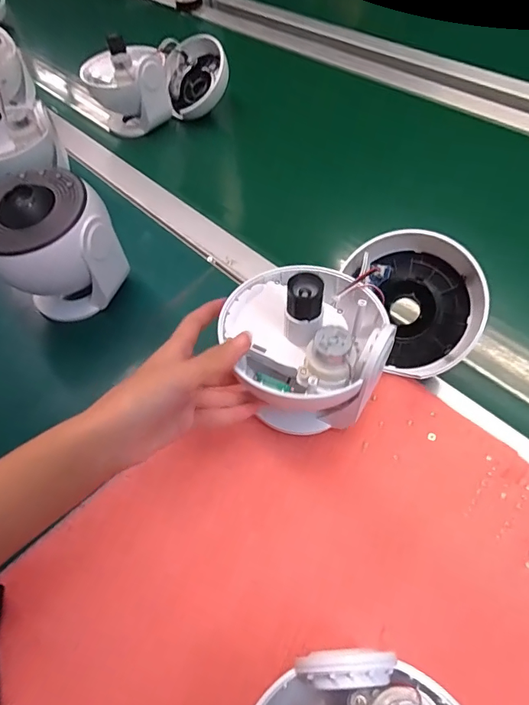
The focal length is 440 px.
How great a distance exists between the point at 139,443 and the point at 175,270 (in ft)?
0.916

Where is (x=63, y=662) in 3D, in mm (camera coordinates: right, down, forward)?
(-126, 194, 275)

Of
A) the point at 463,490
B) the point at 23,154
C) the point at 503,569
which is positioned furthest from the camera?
the point at 23,154

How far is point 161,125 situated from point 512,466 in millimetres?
637

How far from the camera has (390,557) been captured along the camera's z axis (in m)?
0.294

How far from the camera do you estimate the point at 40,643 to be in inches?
10.98

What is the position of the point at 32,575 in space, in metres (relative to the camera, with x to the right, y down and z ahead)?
(-0.159, 0.152, 0.300)

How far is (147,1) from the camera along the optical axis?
1011mm

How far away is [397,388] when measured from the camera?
1.187 ft

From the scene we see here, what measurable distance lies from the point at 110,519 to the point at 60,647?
7.9 cm

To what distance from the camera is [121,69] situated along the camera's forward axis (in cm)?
57.5

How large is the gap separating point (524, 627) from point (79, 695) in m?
0.272

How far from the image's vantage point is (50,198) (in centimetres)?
38.3

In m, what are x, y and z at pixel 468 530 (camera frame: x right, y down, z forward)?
(0.140, 0.121, 0.299)

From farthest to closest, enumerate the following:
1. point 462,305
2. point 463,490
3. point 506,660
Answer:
1. point 462,305
2. point 463,490
3. point 506,660

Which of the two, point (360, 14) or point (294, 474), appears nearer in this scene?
point (294, 474)

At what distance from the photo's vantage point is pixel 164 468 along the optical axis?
0.337 m

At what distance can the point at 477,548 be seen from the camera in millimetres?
292

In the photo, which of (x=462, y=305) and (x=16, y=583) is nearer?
(x=16, y=583)

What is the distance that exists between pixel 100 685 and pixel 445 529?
0.242 m

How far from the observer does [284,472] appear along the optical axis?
331 mm

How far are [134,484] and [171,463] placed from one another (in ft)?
0.101

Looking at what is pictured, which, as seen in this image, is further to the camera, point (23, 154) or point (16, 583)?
point (23, 154)
